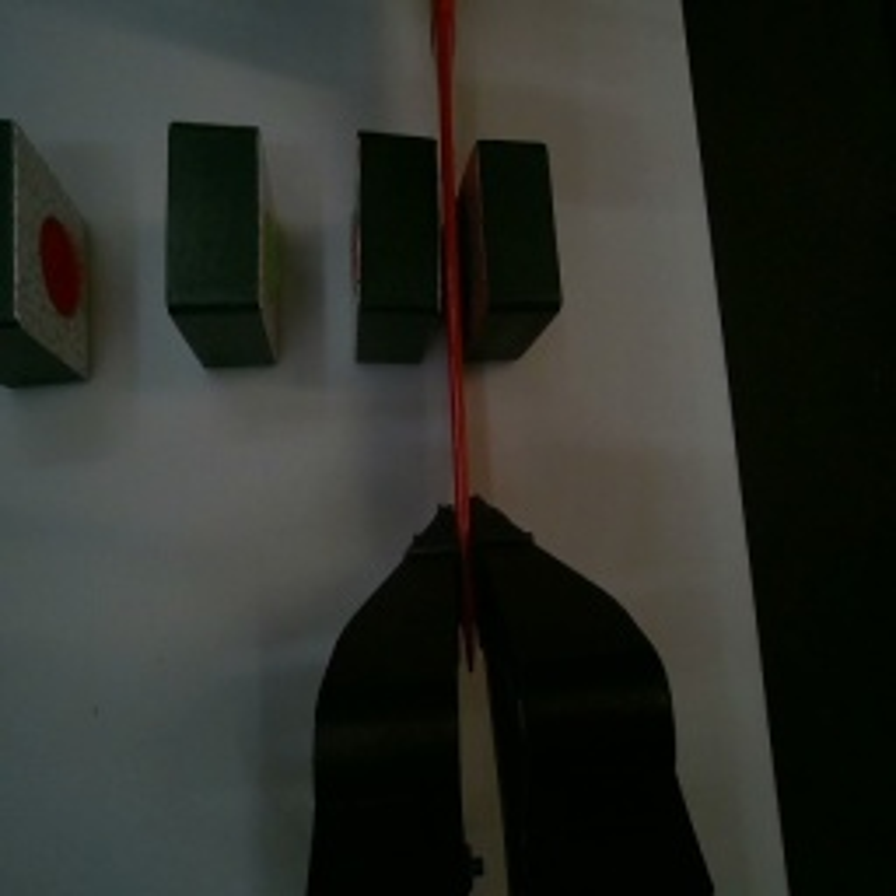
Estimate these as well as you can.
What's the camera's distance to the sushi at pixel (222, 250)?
I'd estimate 117 millimeters.

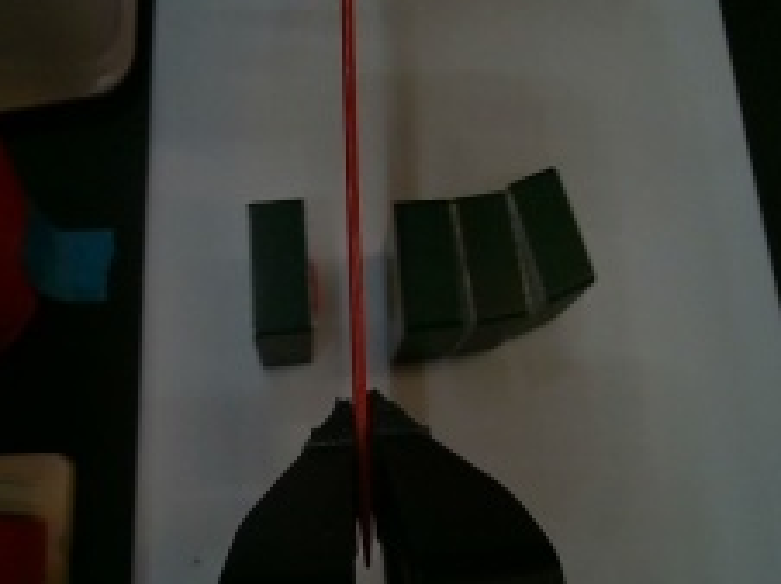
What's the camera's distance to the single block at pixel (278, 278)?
I'd estimate 174 millimeters.

